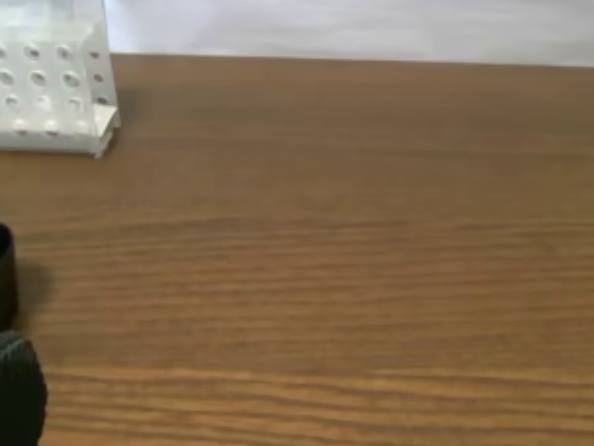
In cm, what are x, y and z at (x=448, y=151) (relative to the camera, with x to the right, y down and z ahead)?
(11.6, -5.5, 47.7)

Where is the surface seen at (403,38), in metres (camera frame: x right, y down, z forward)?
(0.103, -0.179, 0.601)

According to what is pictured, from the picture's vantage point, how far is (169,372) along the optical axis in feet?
1.03

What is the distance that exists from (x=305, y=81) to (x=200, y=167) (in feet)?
0.53

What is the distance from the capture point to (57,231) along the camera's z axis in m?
0.40

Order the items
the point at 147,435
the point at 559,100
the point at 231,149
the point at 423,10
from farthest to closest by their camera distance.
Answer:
the point at 423,10
the point at 559,100
the point at 231,149
the point at 147,435

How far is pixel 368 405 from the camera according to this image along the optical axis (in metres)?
0.30

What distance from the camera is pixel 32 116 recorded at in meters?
0.46

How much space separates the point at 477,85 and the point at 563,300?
0.913ft

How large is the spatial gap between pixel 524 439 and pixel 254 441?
119 mm

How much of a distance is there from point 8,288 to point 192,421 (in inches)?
4.57

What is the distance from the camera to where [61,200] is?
42.9 cm

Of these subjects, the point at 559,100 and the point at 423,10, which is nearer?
the point at 559,100

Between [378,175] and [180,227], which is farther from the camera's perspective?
[378,175]

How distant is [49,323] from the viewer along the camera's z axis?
0.34 m

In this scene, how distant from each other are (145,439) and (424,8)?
17.94 inches

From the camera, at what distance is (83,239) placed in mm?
397

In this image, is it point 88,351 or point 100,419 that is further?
point 88,351

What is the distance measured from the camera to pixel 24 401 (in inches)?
3.77

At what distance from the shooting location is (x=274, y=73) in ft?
1.92

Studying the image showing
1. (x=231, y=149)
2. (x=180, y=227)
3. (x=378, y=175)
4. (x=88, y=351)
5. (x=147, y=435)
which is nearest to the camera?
(x=147, y=435)

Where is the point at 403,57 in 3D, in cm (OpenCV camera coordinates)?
(10.5, -16.3, 61.4)

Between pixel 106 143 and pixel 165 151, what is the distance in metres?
0.04
